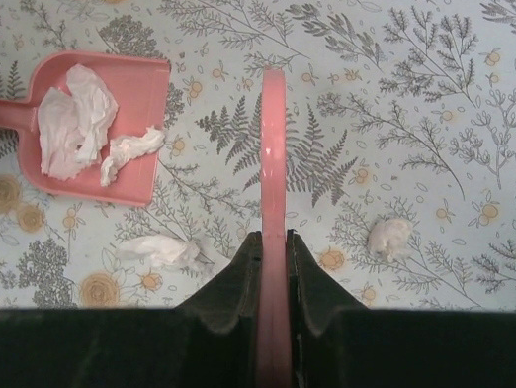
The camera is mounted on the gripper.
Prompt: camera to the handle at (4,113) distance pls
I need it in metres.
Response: The depth is 0.383 m.

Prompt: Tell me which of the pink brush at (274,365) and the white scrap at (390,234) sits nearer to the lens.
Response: Looks like the pink brush.

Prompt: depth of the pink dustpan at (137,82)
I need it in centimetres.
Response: The pink dustpan at (137,82) sits about 38.6 cm away.

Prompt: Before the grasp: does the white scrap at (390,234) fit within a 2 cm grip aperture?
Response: nope

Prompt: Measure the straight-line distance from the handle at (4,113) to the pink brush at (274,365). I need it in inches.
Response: About 16.1 in.

